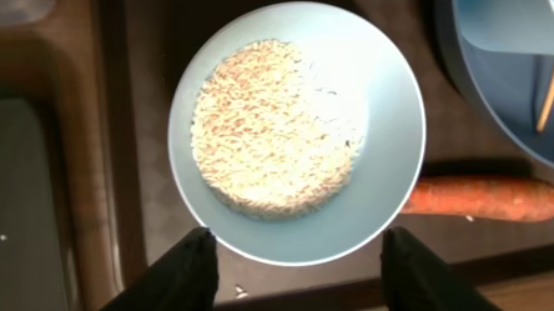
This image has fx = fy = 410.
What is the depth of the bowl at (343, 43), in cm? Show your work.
Real size ~ 12.4 cm
Edges: (296, 3), (296, 265)
Size in the image = 265 - 3 = 262 px
Distance from the camera = focal length * real size / size in the image = 410 * 12.4 / 262 = 19.4 cm
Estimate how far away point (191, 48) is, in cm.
21.5
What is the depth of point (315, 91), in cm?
22.0
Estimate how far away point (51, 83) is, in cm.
20.2
